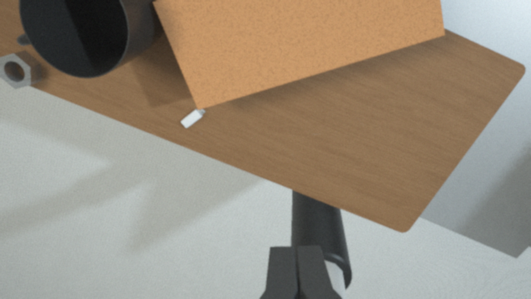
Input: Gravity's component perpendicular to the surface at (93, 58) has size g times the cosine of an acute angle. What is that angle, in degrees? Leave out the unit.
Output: 88
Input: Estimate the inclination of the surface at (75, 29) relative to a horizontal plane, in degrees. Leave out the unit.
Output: 87
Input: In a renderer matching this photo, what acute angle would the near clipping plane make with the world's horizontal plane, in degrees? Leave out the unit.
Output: 26
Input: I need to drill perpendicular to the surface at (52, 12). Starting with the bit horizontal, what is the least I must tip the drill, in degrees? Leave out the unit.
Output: 1
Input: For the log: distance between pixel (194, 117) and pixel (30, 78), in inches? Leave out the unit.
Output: 7.8
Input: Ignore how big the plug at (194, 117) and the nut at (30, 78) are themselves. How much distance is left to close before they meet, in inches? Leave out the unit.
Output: 7.1
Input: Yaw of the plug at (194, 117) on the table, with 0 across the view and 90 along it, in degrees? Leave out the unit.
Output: 38
